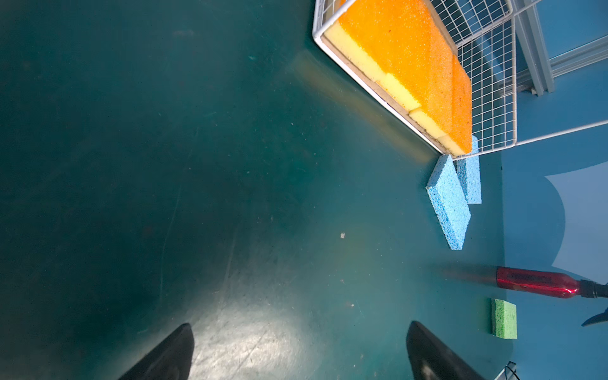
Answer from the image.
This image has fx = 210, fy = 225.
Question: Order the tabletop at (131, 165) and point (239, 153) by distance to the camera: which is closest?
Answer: From the camera's viewpoint, the closer of the tabletop at (131, 165) and point (239, 153) is the tabletop at (131, 165).

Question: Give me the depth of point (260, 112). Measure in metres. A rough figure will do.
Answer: From where the picture was taken, point (260, 112) is about 0.15 m away.

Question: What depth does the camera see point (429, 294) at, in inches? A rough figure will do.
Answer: Measured from the camera, point (429, 294) is 11 in away.

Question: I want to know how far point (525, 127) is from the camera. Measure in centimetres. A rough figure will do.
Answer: The z-distance from the camera to point (525, 127) is 56 cm.

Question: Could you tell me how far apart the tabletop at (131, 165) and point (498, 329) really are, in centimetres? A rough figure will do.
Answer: The tabletop at (131, 165) and point (498, 329) are 63 cm apart.

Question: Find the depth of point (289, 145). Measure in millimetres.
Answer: Point (289, 145) has a depth from the camera of 162 mm.

